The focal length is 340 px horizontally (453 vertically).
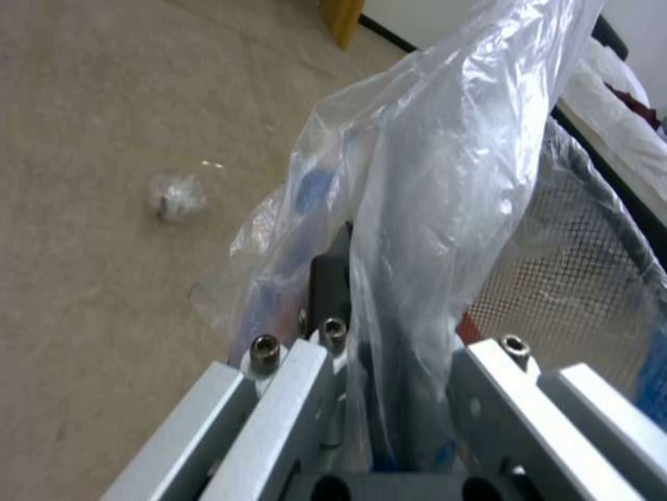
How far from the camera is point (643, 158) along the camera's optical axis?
74.38 inches

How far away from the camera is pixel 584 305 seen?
18.1cm

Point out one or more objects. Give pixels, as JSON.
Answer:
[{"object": "clear bag liner", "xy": [445, 209]}]

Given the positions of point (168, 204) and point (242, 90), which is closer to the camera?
point (168, 204)

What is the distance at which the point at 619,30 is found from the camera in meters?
2.805

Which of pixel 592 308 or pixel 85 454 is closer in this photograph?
pixel 592 308

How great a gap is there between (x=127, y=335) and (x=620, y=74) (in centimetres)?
319.4

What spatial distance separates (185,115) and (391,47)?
1.689m

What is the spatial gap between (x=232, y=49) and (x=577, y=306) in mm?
1201

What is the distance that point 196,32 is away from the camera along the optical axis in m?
1.092

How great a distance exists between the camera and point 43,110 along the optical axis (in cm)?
65.4

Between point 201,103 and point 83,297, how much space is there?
0.527 m

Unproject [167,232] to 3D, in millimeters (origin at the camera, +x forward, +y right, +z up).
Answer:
(650, -317, 21)

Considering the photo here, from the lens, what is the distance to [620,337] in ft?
0.569

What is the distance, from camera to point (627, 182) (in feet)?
6.333

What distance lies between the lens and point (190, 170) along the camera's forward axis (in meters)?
0.762

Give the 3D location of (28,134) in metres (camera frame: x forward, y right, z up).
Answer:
(0.612, -0.554, 0.153)
